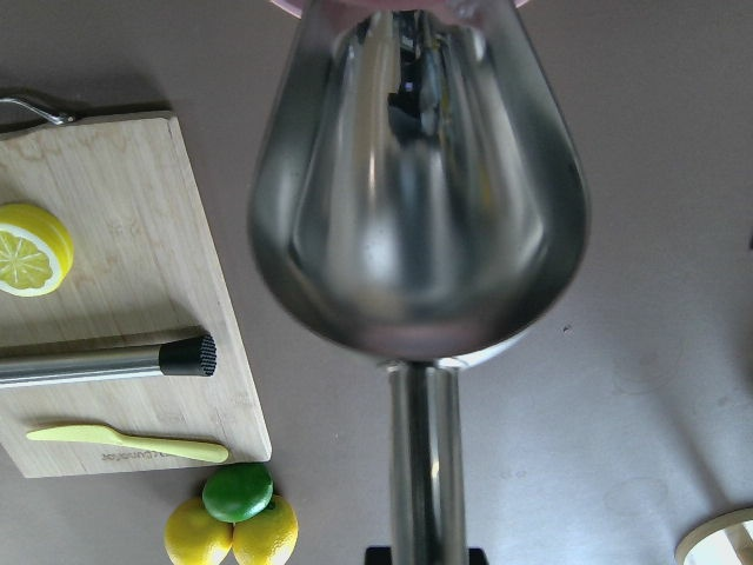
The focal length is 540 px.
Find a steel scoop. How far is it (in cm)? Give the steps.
Position in the image: (419, 211)
Opposite edges: (267, 282), (567, 282)
Apparent size = 567 − 267 = 300 px
Real size ≈ 8.0 cm
Distance from the camera = focal length × real size / apparent size = 540 × 8.0 / 300 = 14.4 cm
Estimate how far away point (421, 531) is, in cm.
10.7
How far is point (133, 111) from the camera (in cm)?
34.5
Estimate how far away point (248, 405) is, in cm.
47.1
